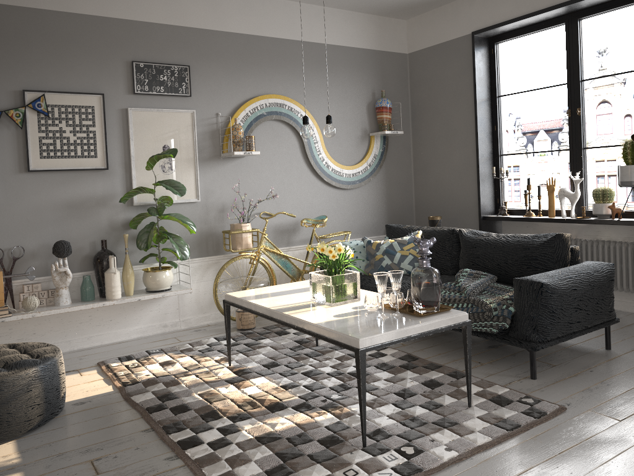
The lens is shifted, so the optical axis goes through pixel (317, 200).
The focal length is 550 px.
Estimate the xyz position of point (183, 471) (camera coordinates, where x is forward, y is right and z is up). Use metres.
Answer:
(2.35, -0.57, -1.16)

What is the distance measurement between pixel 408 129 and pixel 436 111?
1.41 feet

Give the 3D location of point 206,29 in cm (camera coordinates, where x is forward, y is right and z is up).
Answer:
(489, -99, 153)

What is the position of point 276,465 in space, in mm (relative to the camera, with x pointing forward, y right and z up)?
(2319, -172, -1122)

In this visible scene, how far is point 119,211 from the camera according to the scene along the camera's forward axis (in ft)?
14.7

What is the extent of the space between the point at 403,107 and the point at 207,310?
312 centimetres

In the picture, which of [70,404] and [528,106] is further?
[528,106]

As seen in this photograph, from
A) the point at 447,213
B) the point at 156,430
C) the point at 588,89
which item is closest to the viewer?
the point at 156,430

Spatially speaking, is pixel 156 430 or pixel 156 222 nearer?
pixel 156 430

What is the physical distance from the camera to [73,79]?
4281mm

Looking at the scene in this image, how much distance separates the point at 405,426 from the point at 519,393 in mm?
752

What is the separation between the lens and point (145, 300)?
4587 millimetres

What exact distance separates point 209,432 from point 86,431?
67 centimetres

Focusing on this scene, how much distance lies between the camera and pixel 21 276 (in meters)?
4.08

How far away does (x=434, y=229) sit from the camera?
4627 millimetres

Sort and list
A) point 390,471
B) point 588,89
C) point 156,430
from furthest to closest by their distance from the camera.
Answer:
point 588,89, point 156,430, point 390,471

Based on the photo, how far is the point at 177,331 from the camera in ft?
15.3

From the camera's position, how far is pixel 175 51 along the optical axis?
4.73 meters

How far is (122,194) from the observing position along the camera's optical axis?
4488 mm

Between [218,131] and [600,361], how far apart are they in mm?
3475

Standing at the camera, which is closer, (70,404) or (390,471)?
(390,471)

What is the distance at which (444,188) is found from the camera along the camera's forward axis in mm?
5887

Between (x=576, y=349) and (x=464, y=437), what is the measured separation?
1.62 m
